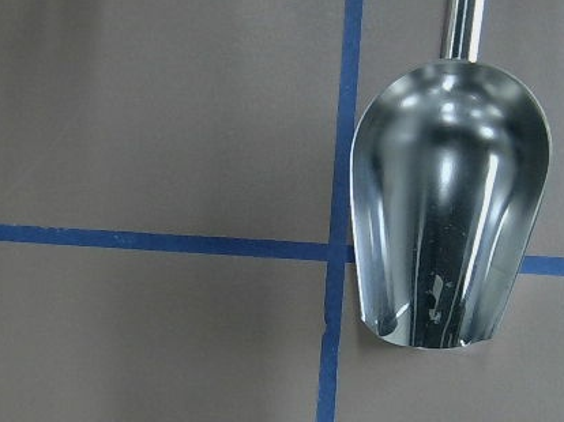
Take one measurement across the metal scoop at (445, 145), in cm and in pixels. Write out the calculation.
True size: about 9.4 cm
Edges: (353, 145), (549, 145)
Size in pixels = 549 - 353 = 196 px
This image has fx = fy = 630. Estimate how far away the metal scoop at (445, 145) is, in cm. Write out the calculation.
Distance = focal length * true size / size in pixels = 630 * 9.4 / 196 = 30.2 cm
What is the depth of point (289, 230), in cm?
35.6
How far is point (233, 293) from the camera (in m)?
0.36
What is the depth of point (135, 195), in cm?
36.5
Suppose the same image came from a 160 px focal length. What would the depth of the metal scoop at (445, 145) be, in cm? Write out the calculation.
Distance = focal length * true size / size in pixels = 160 * 9.4 / 196 = 7.7 cm
